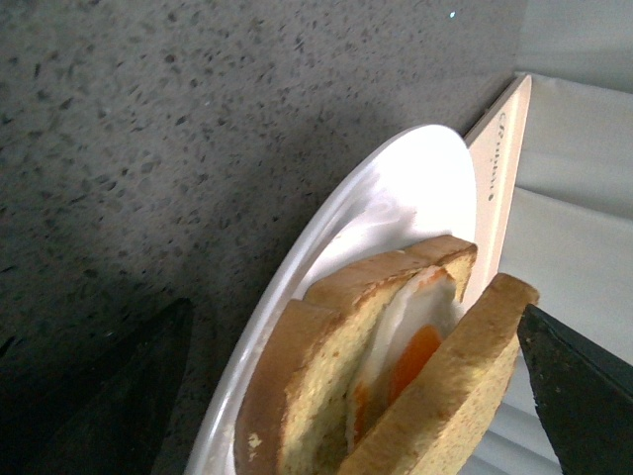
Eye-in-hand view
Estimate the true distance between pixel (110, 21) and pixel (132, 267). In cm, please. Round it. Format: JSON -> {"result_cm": 5}
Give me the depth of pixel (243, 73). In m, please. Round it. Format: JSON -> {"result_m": 0.10}
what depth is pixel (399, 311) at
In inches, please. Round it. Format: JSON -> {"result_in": 6}
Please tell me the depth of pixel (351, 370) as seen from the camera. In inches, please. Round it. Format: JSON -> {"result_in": 6}
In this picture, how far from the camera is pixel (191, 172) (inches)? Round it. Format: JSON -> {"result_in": 4}
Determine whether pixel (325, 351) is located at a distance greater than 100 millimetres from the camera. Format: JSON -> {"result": true}
